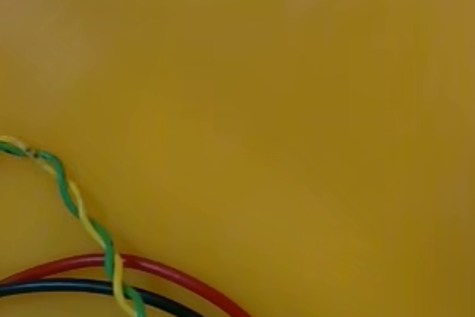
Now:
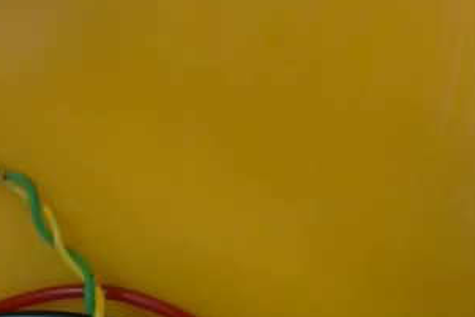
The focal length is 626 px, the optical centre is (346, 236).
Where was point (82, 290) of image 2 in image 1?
[103, 259]
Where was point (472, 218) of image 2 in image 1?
[461, 187]
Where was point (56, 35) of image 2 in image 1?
[79, 26]
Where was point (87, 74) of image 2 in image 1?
[107, 61]
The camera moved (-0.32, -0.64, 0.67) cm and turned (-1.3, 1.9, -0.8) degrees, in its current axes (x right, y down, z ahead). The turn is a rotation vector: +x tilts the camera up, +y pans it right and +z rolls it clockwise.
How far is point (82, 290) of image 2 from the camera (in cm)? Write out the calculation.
In image 1: (103, 259)
Lens distortion: small
With the camera's turn undone = (103, 259) rotated by (1.3, -1.9, 0.8) degrees = (79, 241)
Parallax in y = 241 - 290 = -49 px
Pixels from centre = 241 - 236 = 5 px
Depth = (focal length × move down - pixels from centre × move ahead) / parallax = (626 × (-0.64) - 5 × 0.67) / (-49) = (-400.64 - 3.35) / (-49) = -403.99 / (-49) = 8.2 cm
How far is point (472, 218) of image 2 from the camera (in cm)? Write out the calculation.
In image 1: (461, 187)
Lens distortion: small
With the camera's turn undone = (461, 187) rotated by (1.3, -1.9, 0.8) degrees = (441, 174)
Parallax in y = 174 - 218 = -44 px
Pixels from centre = 174 - 236 = -62 px
Depth = (focal length × move down - pixels from centre × move ahead) / parallax = (626 × (-0.64) - (-62) × 0.67) / (-44) = (-400.64 - (-41.54)) / (-44) = -359.1 / (-44) = 8.2 cm
